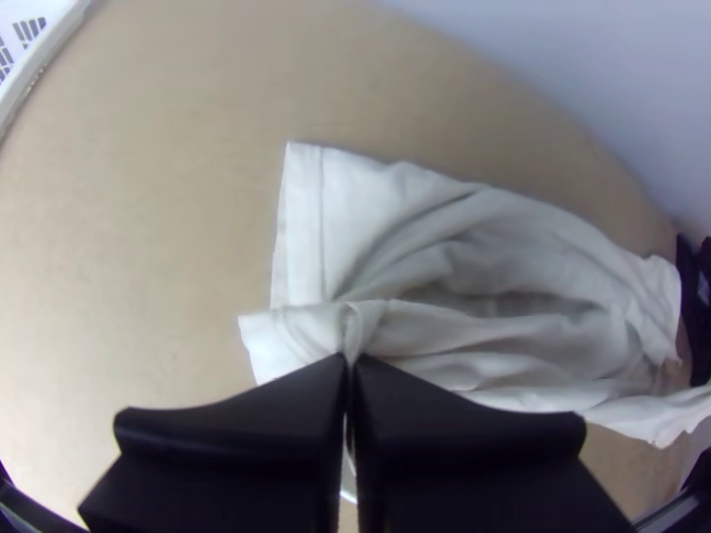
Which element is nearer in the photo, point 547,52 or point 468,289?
point 468,289

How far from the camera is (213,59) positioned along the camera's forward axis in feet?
0.68

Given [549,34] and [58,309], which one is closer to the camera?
[58,309]

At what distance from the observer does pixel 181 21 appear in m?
0.20

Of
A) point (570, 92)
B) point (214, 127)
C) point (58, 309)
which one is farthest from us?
point (570, 92)

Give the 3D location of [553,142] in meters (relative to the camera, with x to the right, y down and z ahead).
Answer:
(0.235, -0.147, 0.336)

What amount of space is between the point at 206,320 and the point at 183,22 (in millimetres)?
247

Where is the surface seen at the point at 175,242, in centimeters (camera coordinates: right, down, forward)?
(-10.4, -1.4, 17.8)

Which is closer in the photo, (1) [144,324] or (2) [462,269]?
(1) [144,324]

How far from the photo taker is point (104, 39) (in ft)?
0.58

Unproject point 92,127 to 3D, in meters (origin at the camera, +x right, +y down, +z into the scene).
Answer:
(-0.179, -0.097, 0.167)

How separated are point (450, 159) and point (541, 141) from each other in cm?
15.5

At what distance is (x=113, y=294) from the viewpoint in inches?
6.23

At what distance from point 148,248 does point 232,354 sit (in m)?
0.08

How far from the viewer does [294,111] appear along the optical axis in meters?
0.22

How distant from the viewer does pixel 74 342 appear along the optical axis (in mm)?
143

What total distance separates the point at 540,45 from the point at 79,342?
2.028ft

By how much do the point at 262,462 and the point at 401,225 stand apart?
0.551 feet

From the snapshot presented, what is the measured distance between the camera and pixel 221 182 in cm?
19.4

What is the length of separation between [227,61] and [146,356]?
0.702 feet

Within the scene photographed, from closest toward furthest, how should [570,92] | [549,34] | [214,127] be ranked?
[214,127], [549,34], [570,92]

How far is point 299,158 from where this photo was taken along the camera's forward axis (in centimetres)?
21.0

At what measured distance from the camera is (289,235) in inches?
7.65
